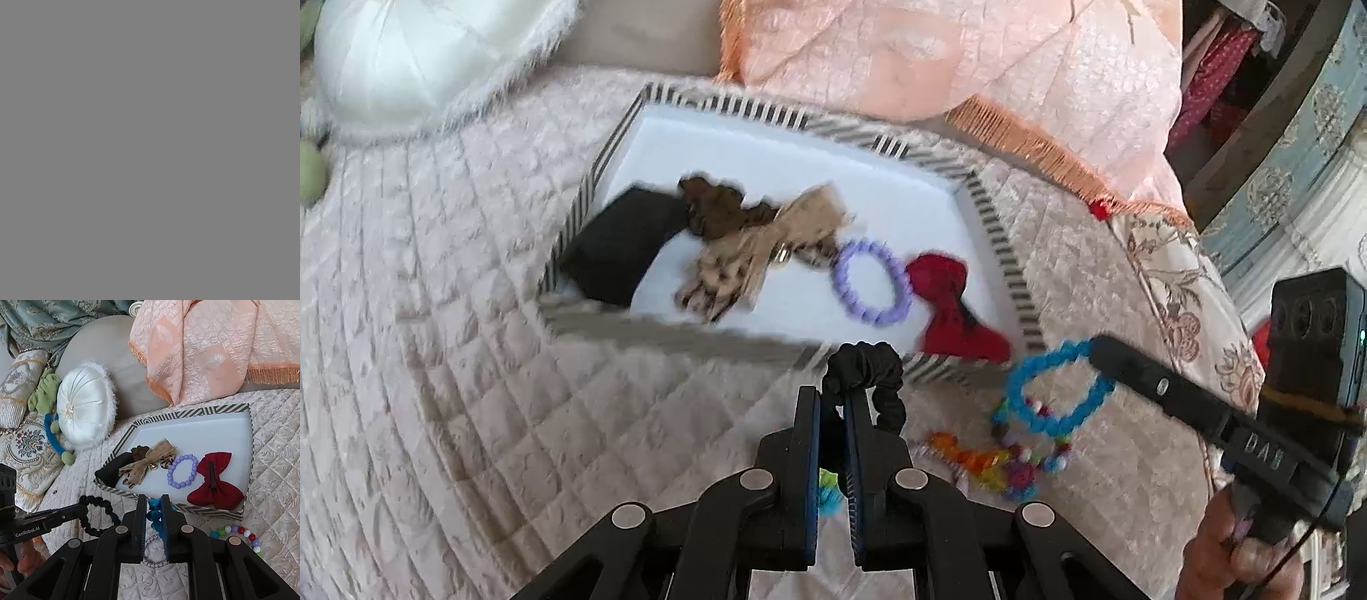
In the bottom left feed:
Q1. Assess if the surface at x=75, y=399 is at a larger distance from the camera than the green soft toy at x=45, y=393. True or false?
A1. false

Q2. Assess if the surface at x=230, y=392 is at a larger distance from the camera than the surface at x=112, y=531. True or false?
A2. true

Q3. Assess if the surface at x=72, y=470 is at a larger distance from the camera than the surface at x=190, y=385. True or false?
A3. true

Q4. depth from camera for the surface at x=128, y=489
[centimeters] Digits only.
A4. 32.4

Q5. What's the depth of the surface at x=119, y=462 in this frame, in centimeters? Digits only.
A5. 36.0

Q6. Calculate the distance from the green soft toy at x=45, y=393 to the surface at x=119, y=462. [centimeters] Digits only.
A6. 75.6

